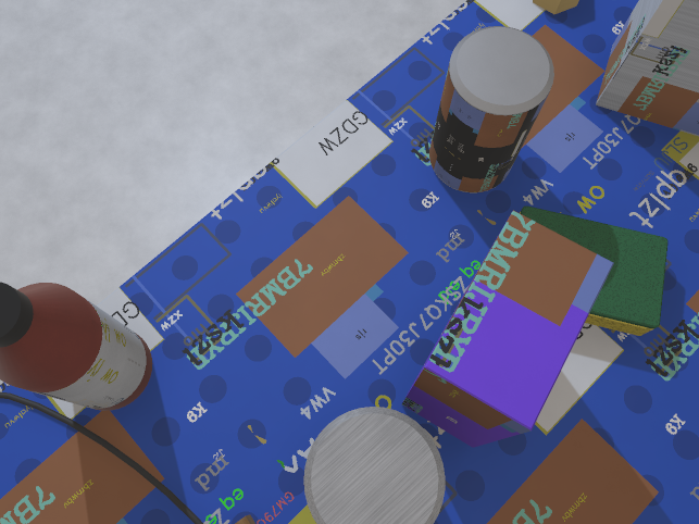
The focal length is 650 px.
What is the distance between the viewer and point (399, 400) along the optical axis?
45.6 cm

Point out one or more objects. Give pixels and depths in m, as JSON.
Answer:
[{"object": "can", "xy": [374, 482], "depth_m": 0.335}, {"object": "box", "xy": [509, 335], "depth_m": 0.312}, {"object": "bottle", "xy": [57, 344], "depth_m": 0.338}]

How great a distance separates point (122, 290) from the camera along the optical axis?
1.587 ft

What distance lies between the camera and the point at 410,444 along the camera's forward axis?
34.1 cm

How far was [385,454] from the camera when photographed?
339 millimetres

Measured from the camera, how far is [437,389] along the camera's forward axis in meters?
0.337

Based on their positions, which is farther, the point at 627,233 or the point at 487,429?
the point at 627,233

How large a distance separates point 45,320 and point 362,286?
0.225 m

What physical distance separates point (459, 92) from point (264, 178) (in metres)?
0.181

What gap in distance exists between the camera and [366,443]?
34.1 centimetres

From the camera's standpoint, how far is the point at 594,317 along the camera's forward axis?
456mm

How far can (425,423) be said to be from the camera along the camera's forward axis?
17.77 inches

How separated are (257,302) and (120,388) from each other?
0.113 m

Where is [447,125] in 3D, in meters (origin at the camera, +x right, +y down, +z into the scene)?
(0.067, -0.094, 0.441)

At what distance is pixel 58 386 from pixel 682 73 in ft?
1.524

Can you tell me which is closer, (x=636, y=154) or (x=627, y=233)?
(x=627, y=233)

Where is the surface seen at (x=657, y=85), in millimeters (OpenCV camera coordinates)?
(232, -133, 486)
